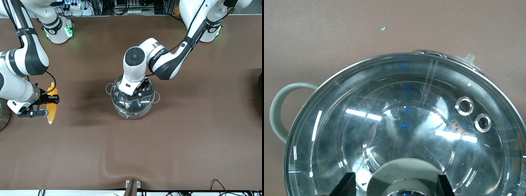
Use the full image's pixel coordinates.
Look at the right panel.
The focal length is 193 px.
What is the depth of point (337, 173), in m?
0.224
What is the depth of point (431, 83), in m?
0.195
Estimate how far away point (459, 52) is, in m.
0.292
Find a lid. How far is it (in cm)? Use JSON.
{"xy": [411, 119], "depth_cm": 26.8}
